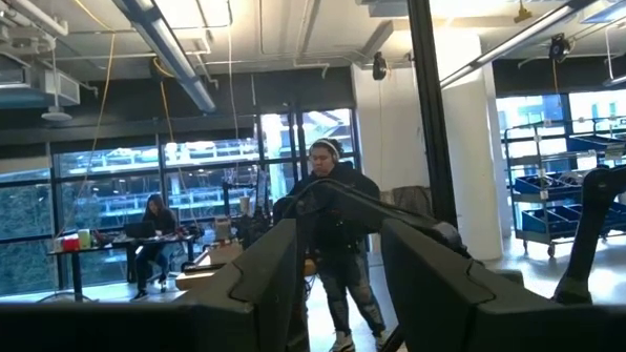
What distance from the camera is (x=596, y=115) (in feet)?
14.833

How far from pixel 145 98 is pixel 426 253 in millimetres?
4881

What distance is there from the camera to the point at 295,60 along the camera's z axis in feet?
14.312

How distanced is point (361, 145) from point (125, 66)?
9.988 feet

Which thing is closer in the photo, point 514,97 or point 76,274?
point 76,274

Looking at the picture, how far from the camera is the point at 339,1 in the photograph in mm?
3305

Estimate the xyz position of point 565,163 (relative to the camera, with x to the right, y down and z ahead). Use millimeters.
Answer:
(3211, -160, 4281)

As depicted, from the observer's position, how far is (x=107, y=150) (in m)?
4.256

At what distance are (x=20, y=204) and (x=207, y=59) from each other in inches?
114.30

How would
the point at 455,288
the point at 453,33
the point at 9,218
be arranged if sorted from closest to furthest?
the point at 455,288 → the point at 453,33 → the point at 9,218

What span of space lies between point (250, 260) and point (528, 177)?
16.055 ft

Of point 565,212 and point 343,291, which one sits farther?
point 565,212

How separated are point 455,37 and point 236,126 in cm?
278.2

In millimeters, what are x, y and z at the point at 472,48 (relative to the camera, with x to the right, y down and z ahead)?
(1736, -1387, 3686)

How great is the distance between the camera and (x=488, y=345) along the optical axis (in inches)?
2.12

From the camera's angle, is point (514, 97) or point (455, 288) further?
point (514, 97)

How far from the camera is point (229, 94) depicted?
14.601 ft

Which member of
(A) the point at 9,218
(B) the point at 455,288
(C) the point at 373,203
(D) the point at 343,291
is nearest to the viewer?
(B) the point at 455,288

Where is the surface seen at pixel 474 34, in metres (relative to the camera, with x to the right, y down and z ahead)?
(1.762, -1.550, 3.689)

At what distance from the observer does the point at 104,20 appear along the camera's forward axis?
324.7cm

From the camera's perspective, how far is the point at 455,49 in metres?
3.676

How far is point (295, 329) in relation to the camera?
633mm

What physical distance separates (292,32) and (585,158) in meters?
3.963
